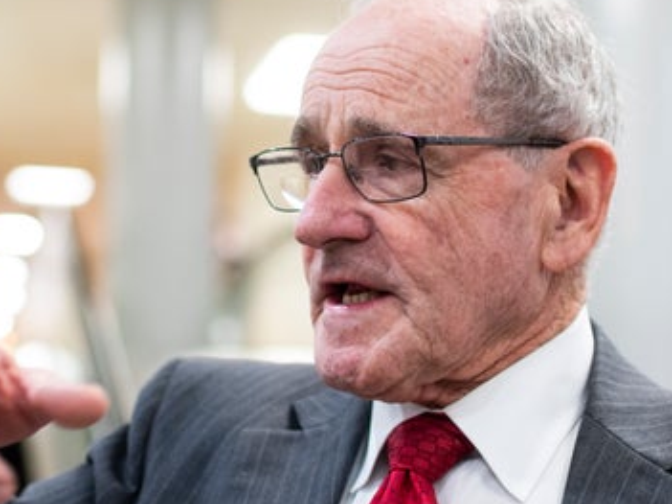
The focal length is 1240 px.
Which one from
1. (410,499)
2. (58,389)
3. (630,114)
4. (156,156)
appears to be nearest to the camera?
(58,389)

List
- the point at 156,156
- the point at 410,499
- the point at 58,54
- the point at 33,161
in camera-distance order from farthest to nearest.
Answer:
1. the point at 33,161
2. the point at 58,54
3. the point at 156,156
4. the point at 410,499

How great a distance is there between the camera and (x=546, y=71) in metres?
1.69

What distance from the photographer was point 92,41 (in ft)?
35.4

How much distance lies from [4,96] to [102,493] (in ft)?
38.0

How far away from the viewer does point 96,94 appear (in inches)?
499

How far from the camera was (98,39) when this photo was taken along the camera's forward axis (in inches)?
421

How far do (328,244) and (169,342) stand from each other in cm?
663

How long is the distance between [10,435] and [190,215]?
6997mm

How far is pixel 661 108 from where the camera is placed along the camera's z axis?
3.79 metres

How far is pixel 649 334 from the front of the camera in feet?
12.3

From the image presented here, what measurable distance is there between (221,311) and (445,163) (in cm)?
840

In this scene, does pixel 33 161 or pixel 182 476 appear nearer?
pixel 182 476

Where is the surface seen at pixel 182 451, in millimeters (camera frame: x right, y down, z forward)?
(-221, 287, 1763)

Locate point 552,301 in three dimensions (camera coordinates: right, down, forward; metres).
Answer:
(0.31, 0.07, 1.77)

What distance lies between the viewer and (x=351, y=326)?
5.27 ft

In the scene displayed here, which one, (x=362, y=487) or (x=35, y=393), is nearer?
(x=35, y=393)

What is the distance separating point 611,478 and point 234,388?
0.58 m

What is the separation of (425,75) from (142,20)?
22.7ft

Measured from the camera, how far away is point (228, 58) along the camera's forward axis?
37.5 feet

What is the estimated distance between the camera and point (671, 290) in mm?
3751

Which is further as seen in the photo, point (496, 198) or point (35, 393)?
point (496, 198)

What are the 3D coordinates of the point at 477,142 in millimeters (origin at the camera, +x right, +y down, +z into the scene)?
(184, -142, 1632)
